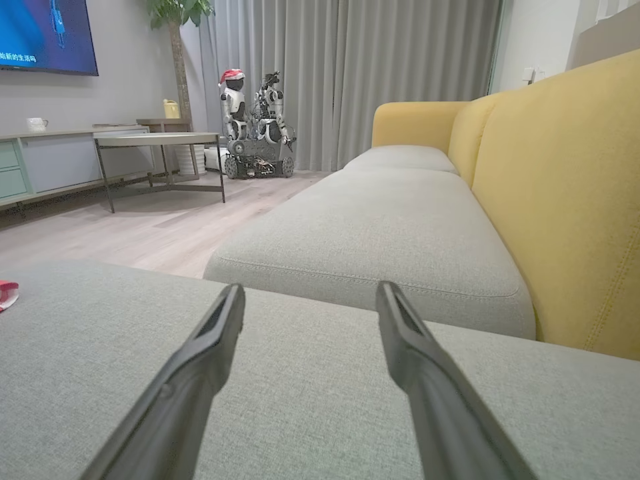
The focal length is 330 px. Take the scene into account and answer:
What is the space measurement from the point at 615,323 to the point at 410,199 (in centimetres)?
51.7

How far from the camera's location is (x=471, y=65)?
3.134 meters

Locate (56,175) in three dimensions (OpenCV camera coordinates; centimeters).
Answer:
(-164.7, -41.0, 198.9)

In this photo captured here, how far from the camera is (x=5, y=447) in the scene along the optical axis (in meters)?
0.173

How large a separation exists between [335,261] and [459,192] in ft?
2.172

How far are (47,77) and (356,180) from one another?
239.5 centimetres

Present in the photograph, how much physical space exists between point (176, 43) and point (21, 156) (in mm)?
1875

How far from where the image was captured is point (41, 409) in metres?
0.200

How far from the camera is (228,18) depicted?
11.563ft

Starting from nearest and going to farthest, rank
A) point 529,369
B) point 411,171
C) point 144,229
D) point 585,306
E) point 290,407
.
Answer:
point 290,407, point 529,369, point 585,306, point 411,171, point 144,229

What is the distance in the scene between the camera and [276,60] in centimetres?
354.4

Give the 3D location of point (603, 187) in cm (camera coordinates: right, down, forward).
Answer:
(34.2, -6.3, 40.6)

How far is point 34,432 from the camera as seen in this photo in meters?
0.184

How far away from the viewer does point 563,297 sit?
45.3 centimetres

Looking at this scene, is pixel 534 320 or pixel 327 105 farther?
pixel 327 105

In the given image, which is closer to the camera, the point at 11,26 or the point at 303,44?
the point at 11,26

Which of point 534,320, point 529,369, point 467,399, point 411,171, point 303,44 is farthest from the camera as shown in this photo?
point 303,44

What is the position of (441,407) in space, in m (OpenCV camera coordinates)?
(0.025, 0.034, 0.066)

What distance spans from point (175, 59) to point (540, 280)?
354.8 cm

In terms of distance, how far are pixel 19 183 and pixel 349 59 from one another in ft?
9.623

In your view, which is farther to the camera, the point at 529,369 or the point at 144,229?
the point at 144,229

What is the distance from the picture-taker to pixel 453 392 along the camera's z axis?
6.7cm

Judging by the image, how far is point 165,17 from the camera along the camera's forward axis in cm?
293.9
